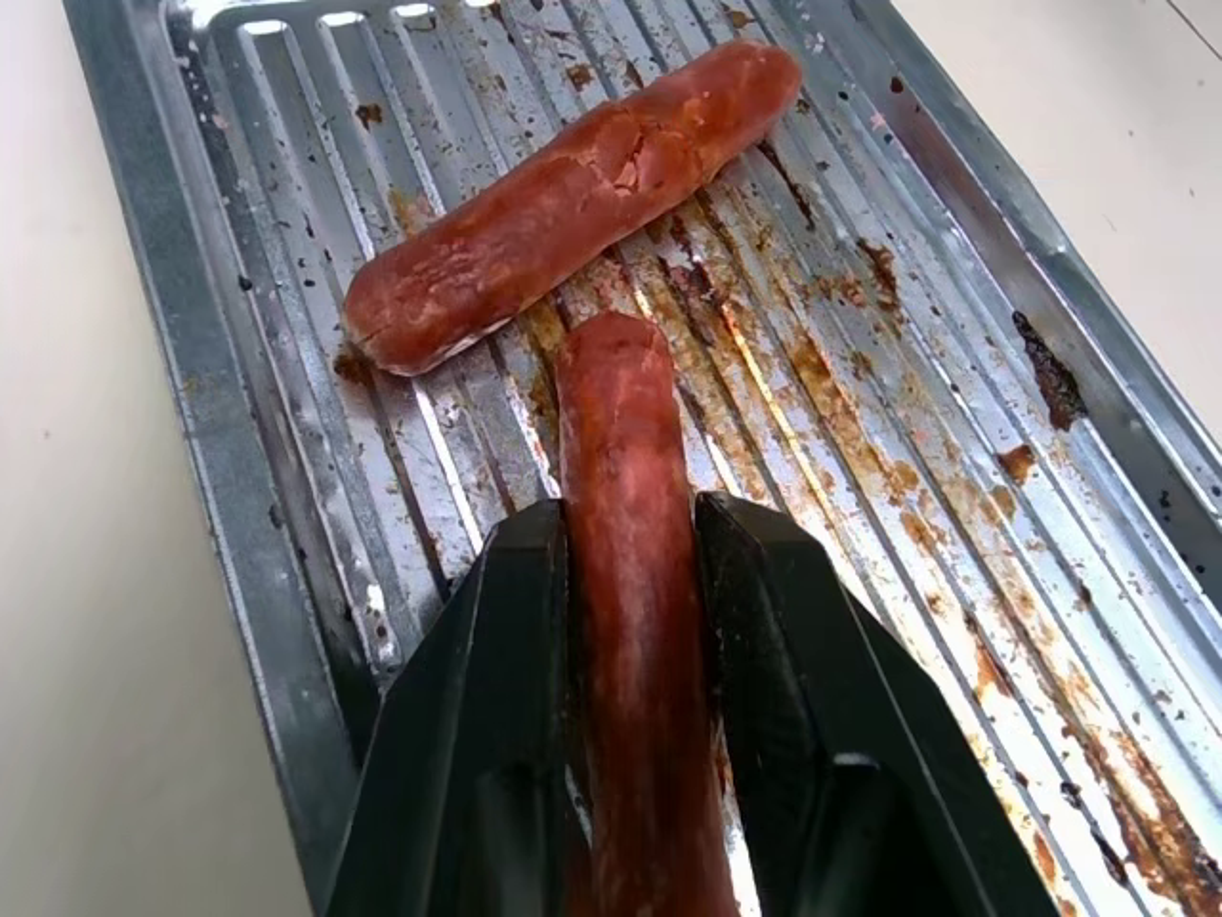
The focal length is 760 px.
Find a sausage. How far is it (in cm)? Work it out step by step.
Location: (638, 153)
Opposite edges: (538, 151), (604, 247)
Apparent size = sqrt((604 - 538)**2 + (247 - 151)**2) = 116 px
Real size ~ 1.7 cm
Distance from the camera = focal length * real size / apparent size = 760 * 1.7 / 116 = 11.1 cm
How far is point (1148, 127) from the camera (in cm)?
17.2
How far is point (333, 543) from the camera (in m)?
0.098
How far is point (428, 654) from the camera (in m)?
0.070
